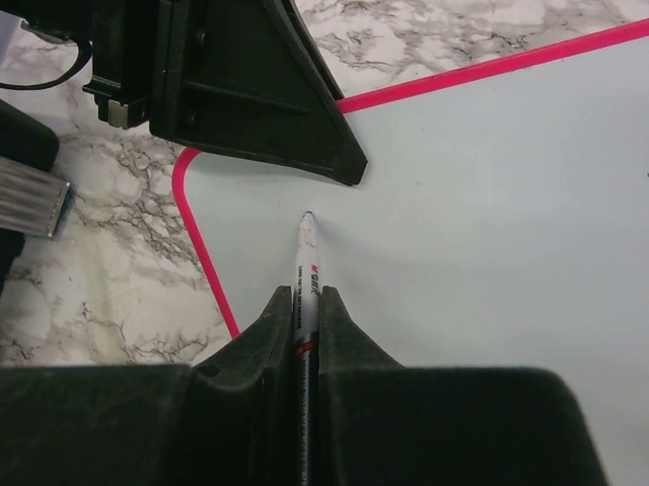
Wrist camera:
the point at (591, 46) depth estimate:
15.1 cm
farther from lens, the point at (82, 287) or the point at (207, 144):
The point at (82, 287)
camera range to the point at (167, 26):
13.3 cm
point-to-point distance the point at (490, 287)–the point at (167, 26):
17.9 cm
the point at (82, 287) distance from the point at (591, 46):
45.1 cm
